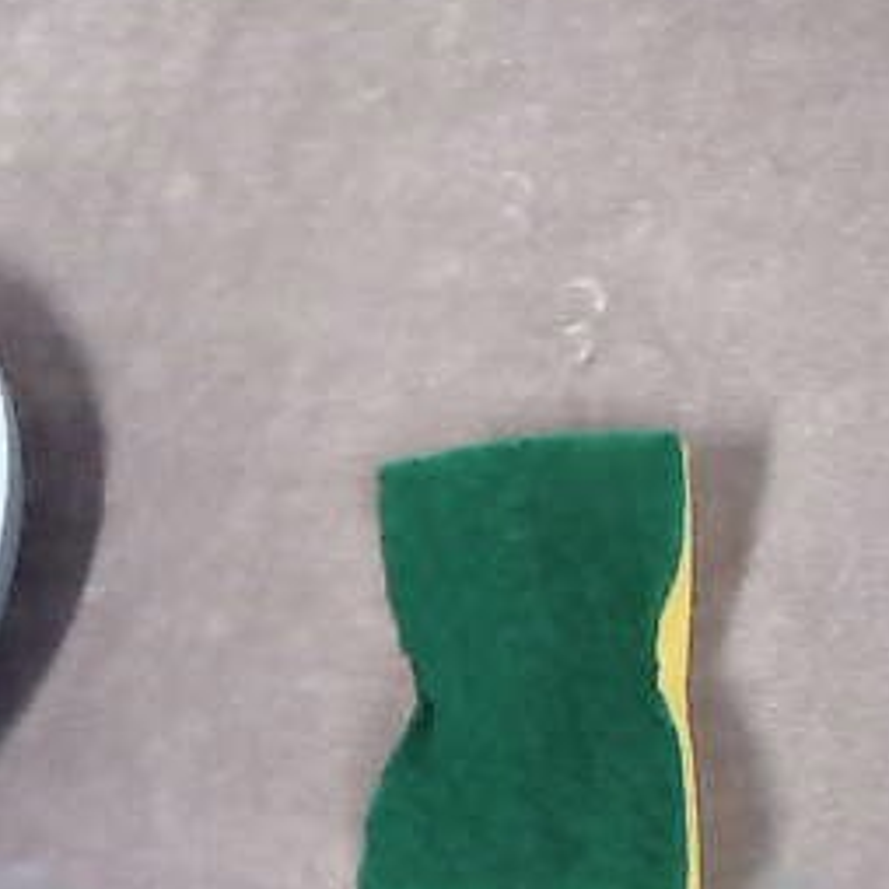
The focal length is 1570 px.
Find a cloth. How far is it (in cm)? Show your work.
Pixel: (537, 680)
Opposite edges: (414, 689), (691, 689)
Span in pixels = 691 - 414 = 277 px
Real span ≈ 5.6 cm
Depth = focal length · real span / span in pixels = 1570 · 5.6 / 277 = 31.7 cm
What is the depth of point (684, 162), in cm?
37.7
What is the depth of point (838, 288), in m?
0.351
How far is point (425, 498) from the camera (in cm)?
32.9
